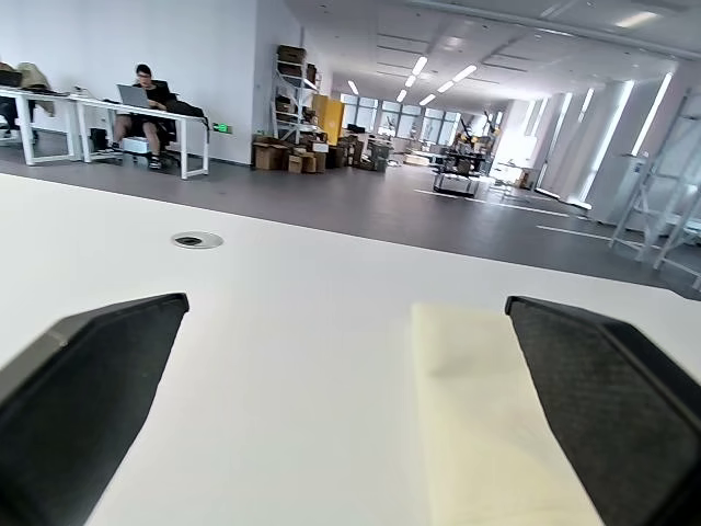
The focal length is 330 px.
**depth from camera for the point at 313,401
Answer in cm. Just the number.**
20.2

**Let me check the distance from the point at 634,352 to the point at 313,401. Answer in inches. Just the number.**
6.7

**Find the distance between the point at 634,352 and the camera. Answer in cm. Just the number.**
5.9

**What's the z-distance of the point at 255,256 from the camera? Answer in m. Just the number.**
0.394

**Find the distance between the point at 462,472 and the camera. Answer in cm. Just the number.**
16.9

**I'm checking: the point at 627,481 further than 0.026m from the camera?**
Yes.

